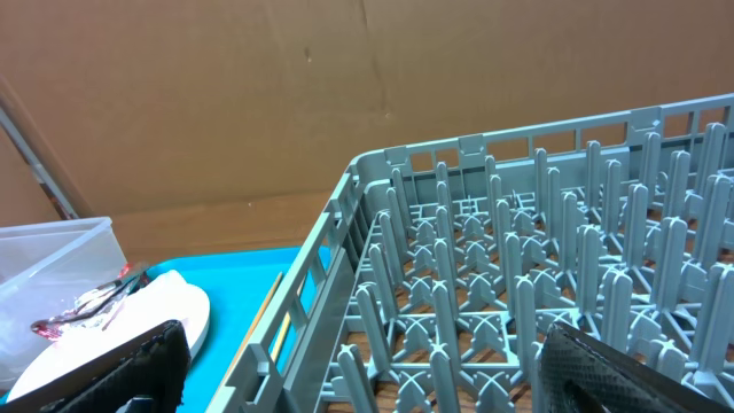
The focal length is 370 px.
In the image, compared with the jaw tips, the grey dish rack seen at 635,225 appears higher.
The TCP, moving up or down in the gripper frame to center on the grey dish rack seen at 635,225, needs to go 6.8 cm down.
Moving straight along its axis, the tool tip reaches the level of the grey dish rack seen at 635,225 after 19.5 cm.
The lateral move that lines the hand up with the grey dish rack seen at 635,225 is 21.9 cm to the right.
